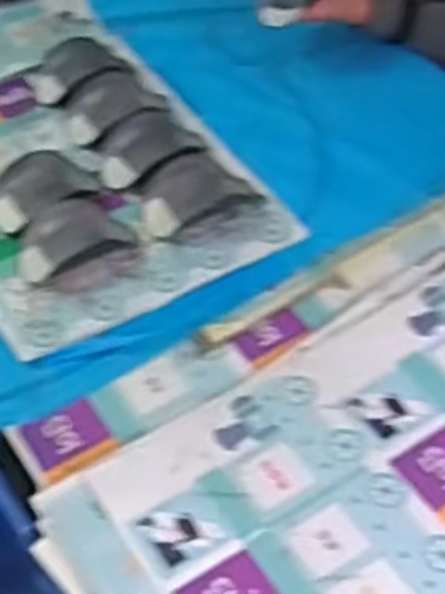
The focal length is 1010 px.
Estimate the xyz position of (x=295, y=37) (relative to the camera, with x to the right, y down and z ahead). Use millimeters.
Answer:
(114, -409, 1622)

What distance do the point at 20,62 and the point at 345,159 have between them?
555 mm

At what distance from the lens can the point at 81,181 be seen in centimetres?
137.8

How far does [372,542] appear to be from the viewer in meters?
0.987

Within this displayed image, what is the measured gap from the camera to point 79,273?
125.9 centimetres

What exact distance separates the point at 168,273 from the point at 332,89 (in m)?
0.451

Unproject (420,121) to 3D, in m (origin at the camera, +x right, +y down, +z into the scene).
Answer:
(0.276, -0.245, 1.442)

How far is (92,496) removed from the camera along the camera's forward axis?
103.1cm

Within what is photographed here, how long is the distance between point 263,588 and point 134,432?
23.4 cm

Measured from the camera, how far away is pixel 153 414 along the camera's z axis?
1117 mm

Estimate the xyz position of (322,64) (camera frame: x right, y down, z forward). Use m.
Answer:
(0.151, -0.355, 1.572)

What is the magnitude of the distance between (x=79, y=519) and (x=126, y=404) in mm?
160

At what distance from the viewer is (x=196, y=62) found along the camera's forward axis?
1.593 m

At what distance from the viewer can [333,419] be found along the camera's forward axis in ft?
3.571

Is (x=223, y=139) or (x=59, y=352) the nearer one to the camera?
(x=59, y=352)

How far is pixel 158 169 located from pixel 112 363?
1.072 feet

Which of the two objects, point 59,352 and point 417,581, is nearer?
point 417,581

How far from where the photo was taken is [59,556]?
0.995 metres

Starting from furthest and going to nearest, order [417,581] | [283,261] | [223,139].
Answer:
1. [223,139]
2. [283,261]
3. [417,581]

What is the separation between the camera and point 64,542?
1002 millimetres

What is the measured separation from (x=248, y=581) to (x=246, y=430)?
17.8 centimetres

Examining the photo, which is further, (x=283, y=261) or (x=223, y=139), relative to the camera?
(x=223, y=139)

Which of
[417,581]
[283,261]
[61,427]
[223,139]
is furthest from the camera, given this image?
[223,139]
